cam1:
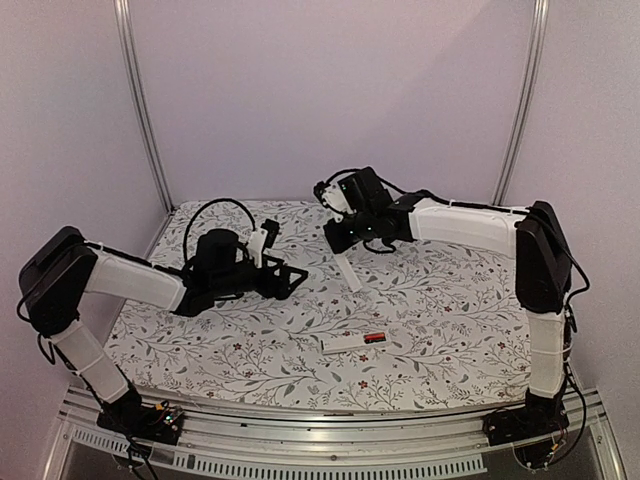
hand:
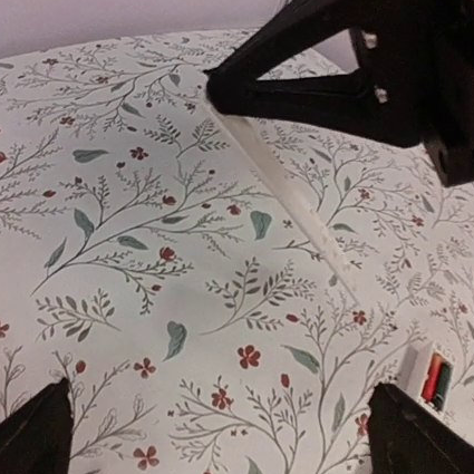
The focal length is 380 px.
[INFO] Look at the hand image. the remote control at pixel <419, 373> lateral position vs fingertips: Right by 152 mm.
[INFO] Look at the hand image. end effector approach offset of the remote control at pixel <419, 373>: 108 mm.
